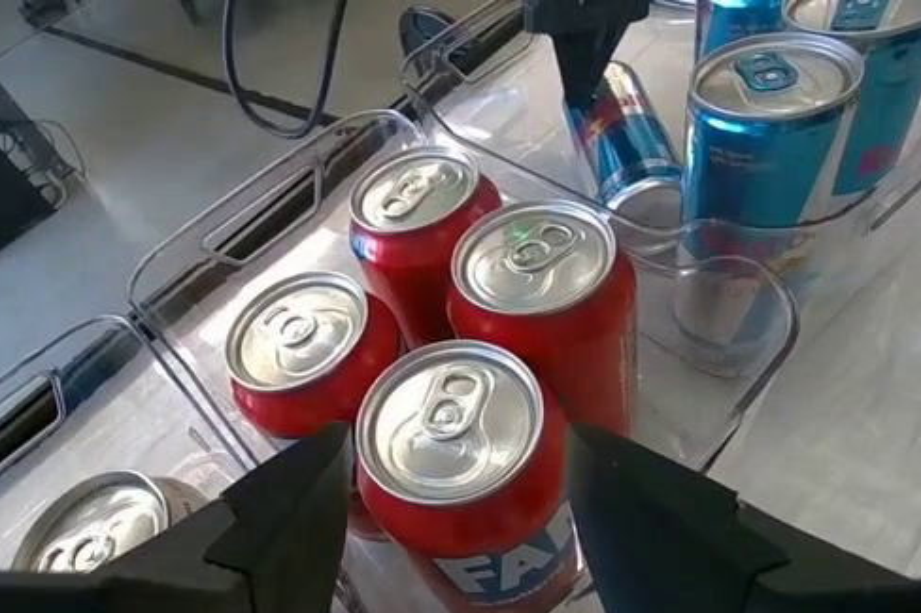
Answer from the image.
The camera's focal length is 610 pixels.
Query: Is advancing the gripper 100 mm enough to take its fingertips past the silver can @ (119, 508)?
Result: Yes
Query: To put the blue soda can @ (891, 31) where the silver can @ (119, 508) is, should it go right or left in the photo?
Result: Left
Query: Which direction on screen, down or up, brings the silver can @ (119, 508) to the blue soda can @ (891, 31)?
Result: Up
